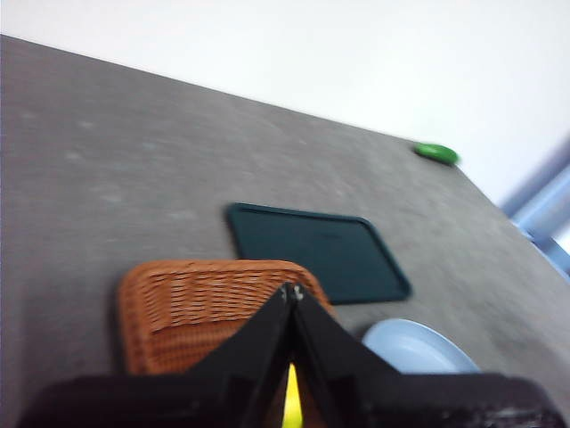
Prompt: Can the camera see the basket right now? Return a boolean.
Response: true

